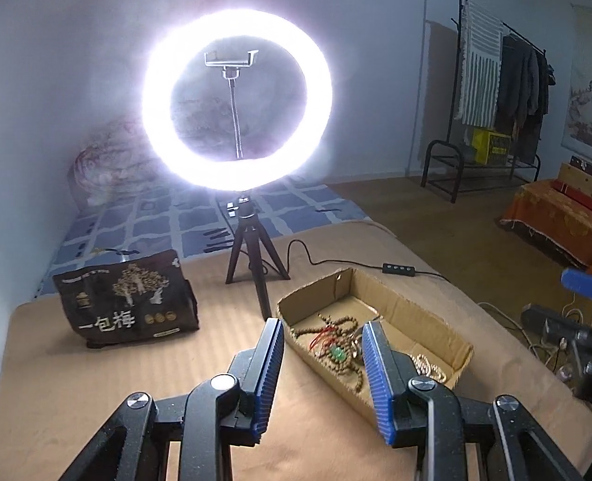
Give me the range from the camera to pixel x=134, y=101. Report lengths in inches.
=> 45.6
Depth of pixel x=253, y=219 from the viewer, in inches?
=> 17.6
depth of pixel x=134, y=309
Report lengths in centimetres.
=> 39.7
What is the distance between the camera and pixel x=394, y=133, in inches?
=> 75.9
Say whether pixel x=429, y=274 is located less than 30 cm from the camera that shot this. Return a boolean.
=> false
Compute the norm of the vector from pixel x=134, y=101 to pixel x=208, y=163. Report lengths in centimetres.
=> 119.9
